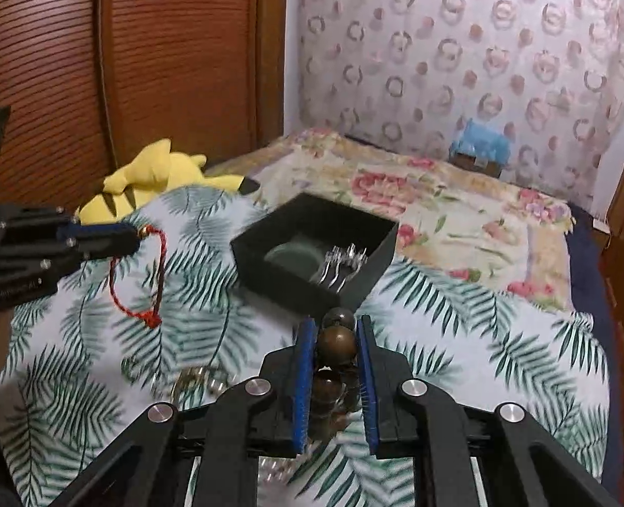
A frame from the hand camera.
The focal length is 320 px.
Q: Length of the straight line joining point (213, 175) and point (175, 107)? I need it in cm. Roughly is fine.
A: 31
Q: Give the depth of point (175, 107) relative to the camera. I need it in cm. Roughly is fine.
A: 101
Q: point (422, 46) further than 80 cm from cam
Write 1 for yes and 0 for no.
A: 1
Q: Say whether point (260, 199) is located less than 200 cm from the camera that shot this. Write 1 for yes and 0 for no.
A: 1
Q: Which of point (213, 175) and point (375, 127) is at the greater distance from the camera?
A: point (375, 127)
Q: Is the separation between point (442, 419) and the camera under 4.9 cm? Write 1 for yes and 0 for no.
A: 0
